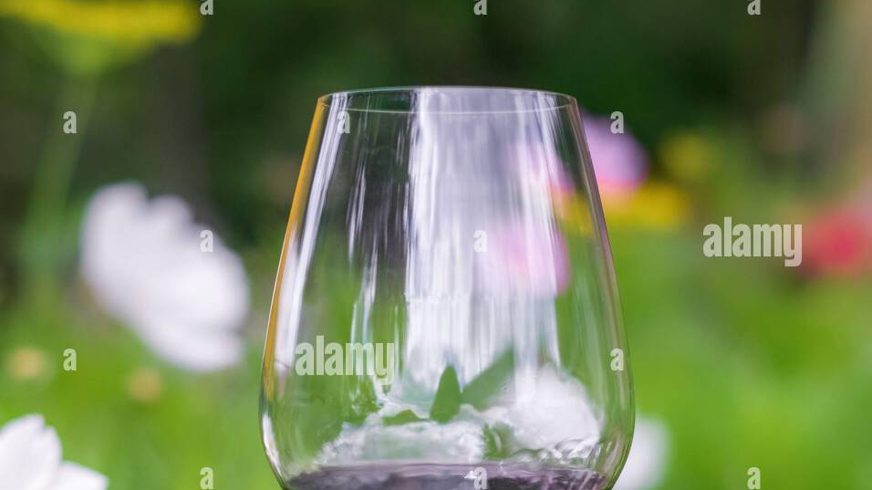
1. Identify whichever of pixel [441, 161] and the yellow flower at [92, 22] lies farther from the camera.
the yellow flower at [92, 22]
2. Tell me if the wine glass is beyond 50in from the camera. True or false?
false
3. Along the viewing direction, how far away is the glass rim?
20.0in
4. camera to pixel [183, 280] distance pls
29.0in
